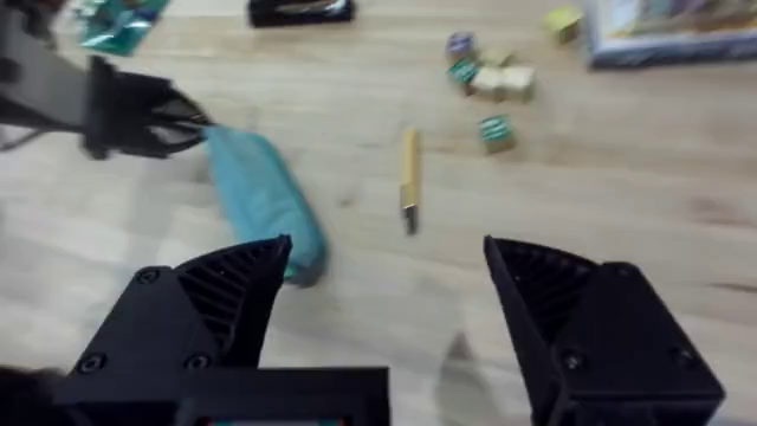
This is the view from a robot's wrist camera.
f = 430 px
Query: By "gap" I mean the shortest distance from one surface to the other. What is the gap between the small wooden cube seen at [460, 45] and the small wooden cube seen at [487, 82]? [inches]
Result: 1.3
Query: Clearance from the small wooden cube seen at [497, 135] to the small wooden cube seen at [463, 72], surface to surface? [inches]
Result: 2.4
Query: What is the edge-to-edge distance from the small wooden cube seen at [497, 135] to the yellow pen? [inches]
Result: 3.1
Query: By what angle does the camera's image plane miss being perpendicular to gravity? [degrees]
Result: 29
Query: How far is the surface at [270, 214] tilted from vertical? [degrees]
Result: 34
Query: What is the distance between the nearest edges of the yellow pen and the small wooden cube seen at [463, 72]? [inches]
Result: 2.9
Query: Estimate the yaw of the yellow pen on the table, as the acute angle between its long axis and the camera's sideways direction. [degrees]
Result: 87
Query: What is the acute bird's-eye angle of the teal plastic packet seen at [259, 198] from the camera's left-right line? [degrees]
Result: 59
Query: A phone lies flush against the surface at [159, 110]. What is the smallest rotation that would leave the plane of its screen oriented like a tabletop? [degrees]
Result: 74
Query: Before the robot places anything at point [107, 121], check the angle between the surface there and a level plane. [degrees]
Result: 87
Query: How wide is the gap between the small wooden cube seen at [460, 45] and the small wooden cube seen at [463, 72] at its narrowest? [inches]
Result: 0.4
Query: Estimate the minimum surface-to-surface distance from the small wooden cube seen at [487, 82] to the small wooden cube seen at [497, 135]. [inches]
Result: 1.7
